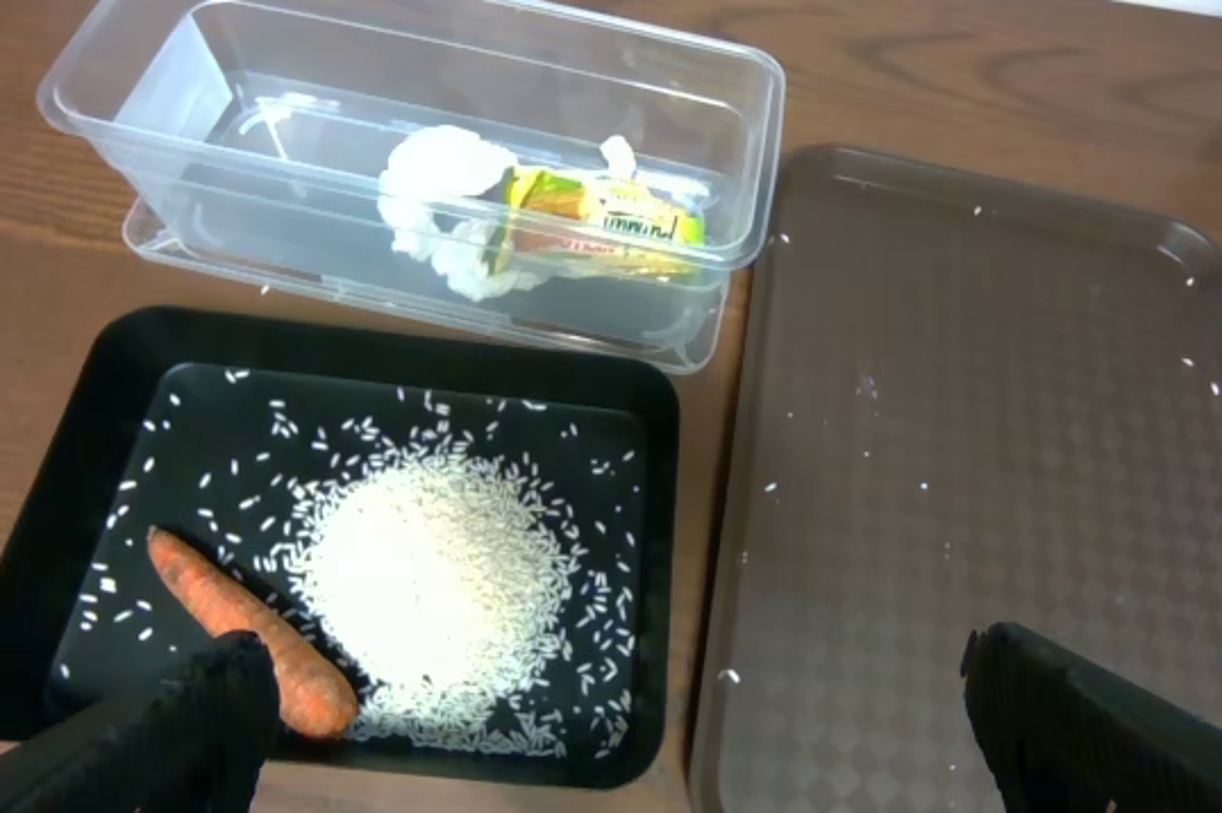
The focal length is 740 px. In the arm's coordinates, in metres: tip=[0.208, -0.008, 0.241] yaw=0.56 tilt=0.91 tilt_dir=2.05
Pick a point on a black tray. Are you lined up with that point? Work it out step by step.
Black tray: pixel (21, 562)
Where the gripper would land, going straight down: (548, 729)
Error right in the picture ≈ -0.223 m
Error up in the picture ≈ 0.059 m
Picture right, in the arm's axes = (cos(yaw), sin(yaw)) = (cos(0.56), sin(0.56)) = (0.847, 0.531)
Picture up, in the arm's axes = (-sin(yaw), cos(yaw)) = (-0.531, 0.847)
Move = error right × picture right + error up × picture up = -0.223 × (0.847, 0.531) + 0.059 × (-0.531, 0.847) = (-0.220, -0.068) m
New position = tip + move = (0.208, -0.008) + (-0.220, -0.068) = (-0.012, -0.076) m
Distance to move = √((-0.220)² + (-0.068)²) = 0.230 m
Lined up (within 0.02 m)? 0.230 ≥ 0.02, so no
